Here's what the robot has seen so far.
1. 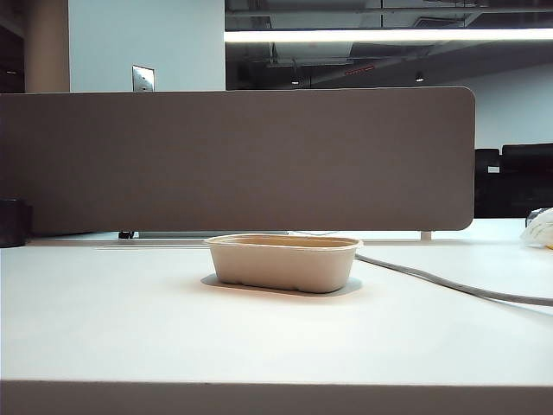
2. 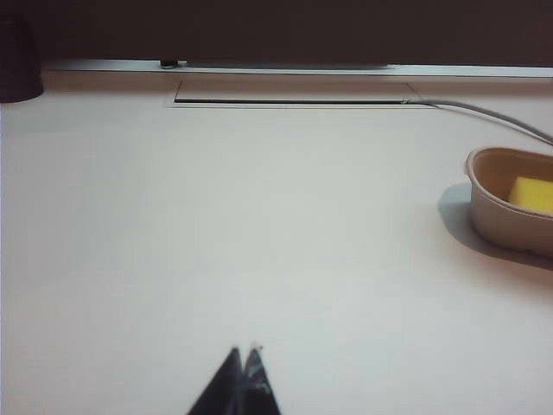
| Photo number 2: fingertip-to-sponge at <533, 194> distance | 32.2 cm |
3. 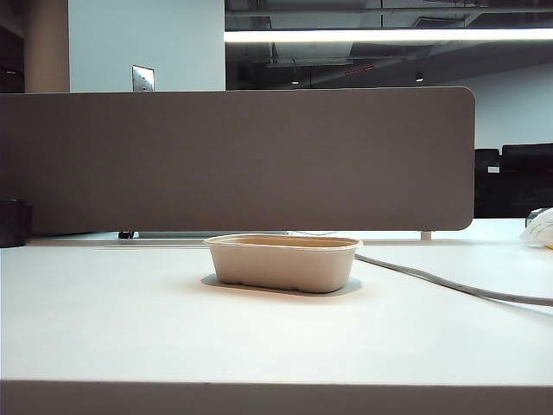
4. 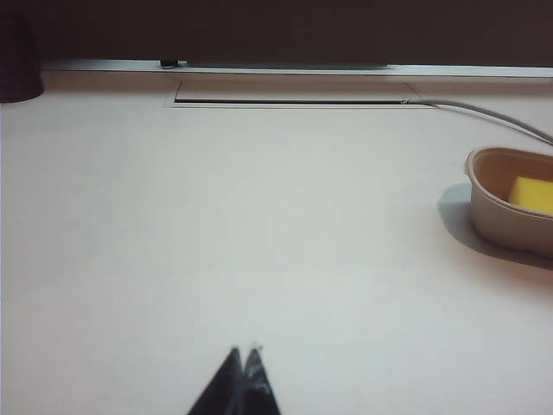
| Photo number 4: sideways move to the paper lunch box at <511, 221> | right: 18.0 cm |
